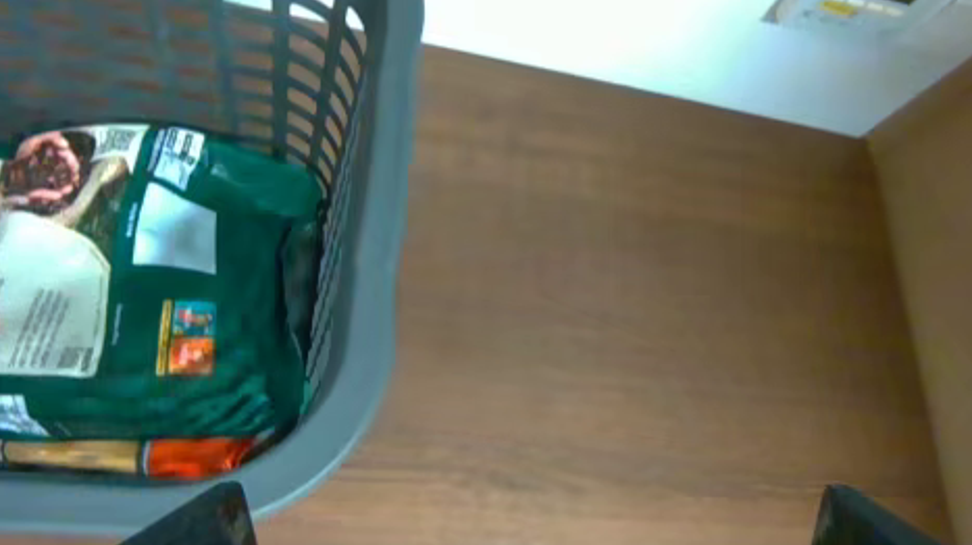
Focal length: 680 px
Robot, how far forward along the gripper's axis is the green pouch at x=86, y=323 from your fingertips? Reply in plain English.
Something like 25.2 centimetres.
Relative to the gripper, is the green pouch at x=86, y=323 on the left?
Yes.
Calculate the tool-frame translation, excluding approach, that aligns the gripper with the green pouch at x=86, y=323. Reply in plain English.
It's 25.0 centimetres to the left and 10.9 centimetres down.
